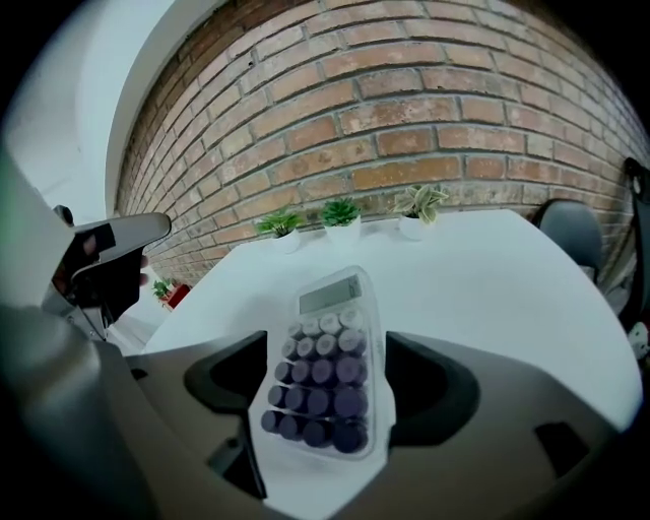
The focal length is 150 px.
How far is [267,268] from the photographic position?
0.31m

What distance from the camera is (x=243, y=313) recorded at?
0.736 ft

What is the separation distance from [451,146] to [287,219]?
35.4cm

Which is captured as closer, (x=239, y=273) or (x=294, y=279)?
(x=294, y=279)

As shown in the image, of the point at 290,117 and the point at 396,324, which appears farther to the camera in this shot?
the point at 290,117

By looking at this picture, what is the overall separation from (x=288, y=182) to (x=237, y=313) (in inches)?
11.56

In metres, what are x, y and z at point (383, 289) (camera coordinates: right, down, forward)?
(0.073, 0.040, 0.185)

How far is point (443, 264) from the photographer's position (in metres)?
0.18

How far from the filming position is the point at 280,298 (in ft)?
0.76

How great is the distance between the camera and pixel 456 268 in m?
0.17

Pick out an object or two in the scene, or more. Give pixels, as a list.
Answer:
- calculator (330, 296)

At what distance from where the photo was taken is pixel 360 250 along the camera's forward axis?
26.4cm

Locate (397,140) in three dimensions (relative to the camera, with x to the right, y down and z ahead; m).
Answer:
(0.134, -0.219, 0.228)

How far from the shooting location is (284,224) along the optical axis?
0.30m

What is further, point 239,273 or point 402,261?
point 239,273

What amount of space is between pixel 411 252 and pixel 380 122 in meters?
0.24

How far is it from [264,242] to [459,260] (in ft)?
1.47

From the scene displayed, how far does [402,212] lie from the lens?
21.9 cm
